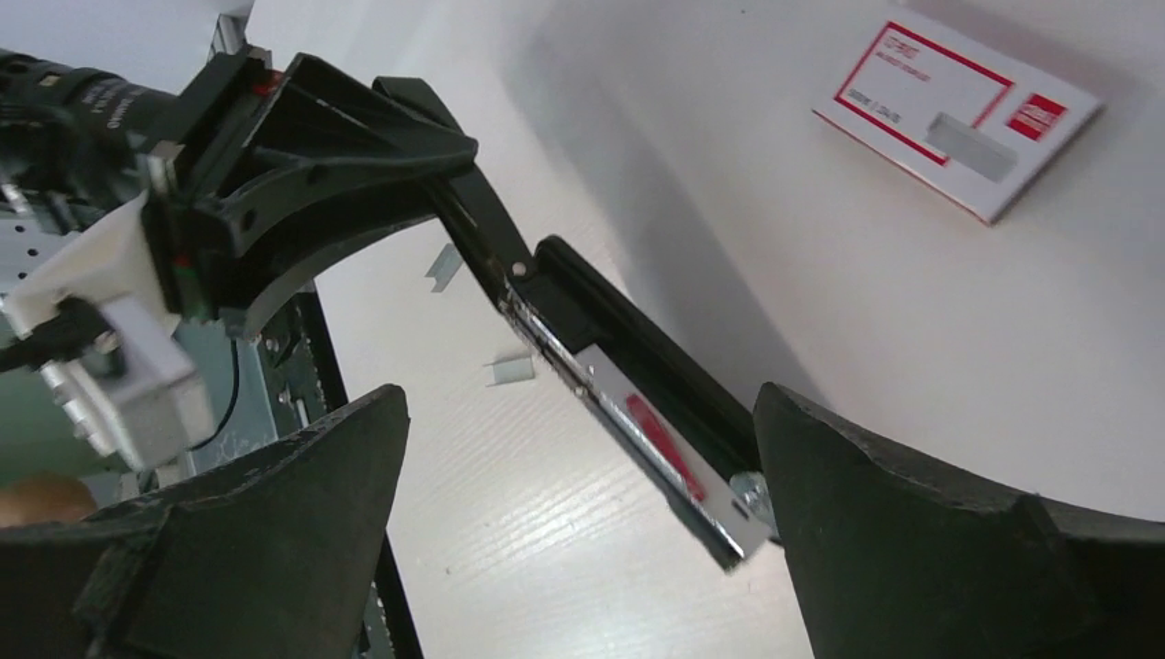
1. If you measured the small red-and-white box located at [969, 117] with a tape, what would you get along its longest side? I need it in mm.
65 mm.
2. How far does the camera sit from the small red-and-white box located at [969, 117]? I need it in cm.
17.0 cm.
